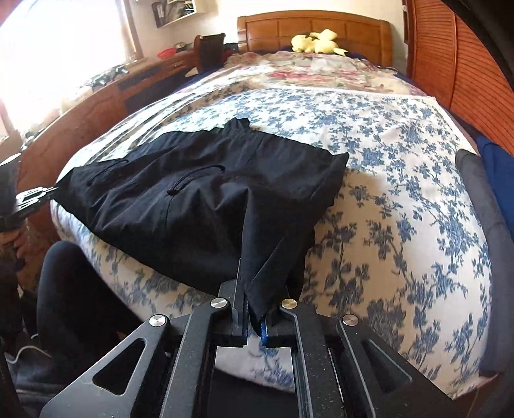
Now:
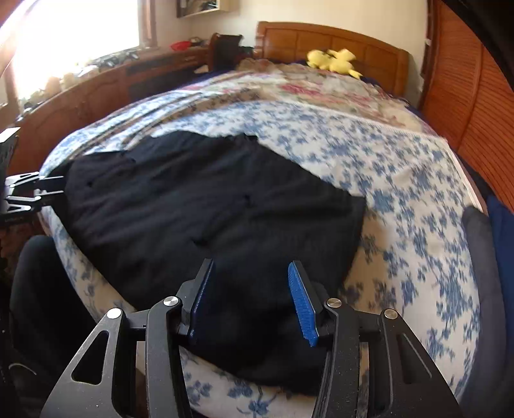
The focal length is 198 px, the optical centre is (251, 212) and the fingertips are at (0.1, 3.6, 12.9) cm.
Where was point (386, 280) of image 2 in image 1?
[380, 220]
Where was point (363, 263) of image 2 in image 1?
[355, 207]
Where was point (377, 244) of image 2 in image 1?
[369, 192]
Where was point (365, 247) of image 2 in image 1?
[356, 195]
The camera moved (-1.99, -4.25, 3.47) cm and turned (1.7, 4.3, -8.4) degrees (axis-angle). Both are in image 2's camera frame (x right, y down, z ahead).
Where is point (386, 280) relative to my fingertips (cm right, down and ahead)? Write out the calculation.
Match in image 1: (380, 220)
Lens distortion: too large to triangulate
Estimated depth: about 18.6 cm
Right of the camera: about 16.2 cm
Down from the camera: about 8.1 cm
Offset = (right, down, depth) - fingertips = (16.2, 8.1, 18.6) - (0.1, 3.6, 12.9) = (16.1, 4.5, 5.7) cm
Between the fingers? no
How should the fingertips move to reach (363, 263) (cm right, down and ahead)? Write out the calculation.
Match in image 1: (355, 207)
Lens distortion: too large to triangulate
Estimated depth: about 20.7 cm
Right of the camera: about 13.7 cm
Down from the camera: about 6.1 cm
Offset = (right, down, depth) - fingertips = (13.7, 6.1, 20.7) - (0.1, 3.6, 12.9) = (13.6, 2.5, 7.8) cm
Between the fingers? no
